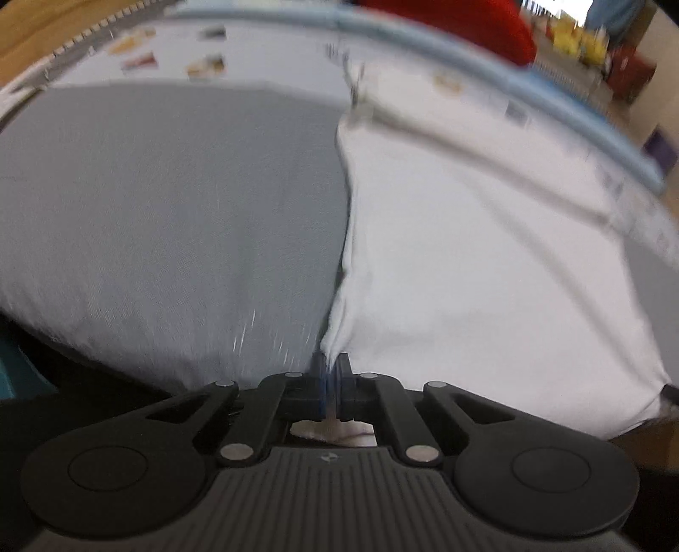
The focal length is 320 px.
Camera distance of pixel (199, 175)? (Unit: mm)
Pixel (199, 175) lies at roughly 253 millimeters from the camera.
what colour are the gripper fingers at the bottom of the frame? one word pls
Black
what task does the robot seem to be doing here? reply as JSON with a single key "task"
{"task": "folding or handling a cloth"}
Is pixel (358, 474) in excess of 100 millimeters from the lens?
no
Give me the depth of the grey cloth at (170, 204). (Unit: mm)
In camera coordinates, the grey cloth at (170, 204) has a depth of 233 millimeters.
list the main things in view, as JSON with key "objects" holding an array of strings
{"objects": ["black gripper", "white cloth", "grey surface", "red item at the top edge", "blurry yellow items in the background"]}
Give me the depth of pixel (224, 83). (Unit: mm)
Pixel (224, 83) lies at roughly 326 millimeters from the camera.
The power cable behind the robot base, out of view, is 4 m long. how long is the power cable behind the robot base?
The power cable behind the robot base is 4 m long.
